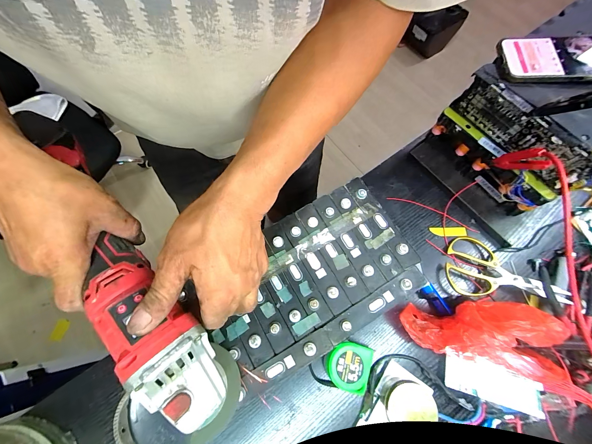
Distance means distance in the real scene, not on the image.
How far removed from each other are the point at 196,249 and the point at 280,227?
164mm

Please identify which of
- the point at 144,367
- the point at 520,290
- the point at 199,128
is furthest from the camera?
the point at 520,290

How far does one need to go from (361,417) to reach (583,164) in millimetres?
464

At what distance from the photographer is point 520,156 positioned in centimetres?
40.1

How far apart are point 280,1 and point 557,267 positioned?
1.872ft

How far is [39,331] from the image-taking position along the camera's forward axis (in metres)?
1.092

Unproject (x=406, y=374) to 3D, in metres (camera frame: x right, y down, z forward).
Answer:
(0.167, 0.230, 0.384)

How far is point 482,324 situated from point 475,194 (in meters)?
0.257

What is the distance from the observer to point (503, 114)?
385 mm

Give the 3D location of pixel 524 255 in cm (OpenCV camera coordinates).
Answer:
(40.6, 5.9, 45.1)

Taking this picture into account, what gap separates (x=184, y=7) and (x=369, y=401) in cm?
48.9

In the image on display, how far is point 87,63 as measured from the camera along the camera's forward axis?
0.193 meters

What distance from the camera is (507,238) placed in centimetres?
44.3

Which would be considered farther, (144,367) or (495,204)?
(495,204)

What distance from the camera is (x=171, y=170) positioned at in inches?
20.04

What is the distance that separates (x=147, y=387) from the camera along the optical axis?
0.681 ft

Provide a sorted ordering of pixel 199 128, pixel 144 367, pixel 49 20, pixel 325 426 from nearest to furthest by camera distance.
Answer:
pixel 49 20
pixel 144 367
pixel 199 128
pixel 325 426

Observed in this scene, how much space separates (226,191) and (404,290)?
259 millimetres

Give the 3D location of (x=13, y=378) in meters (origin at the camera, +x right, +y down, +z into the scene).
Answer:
(-0.615, 0.342, 0.554)

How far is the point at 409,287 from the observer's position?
32.7cm

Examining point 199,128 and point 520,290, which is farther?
point 520,290

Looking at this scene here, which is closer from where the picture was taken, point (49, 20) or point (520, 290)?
point (49, 20)

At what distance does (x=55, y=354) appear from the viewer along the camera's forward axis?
1.020 m
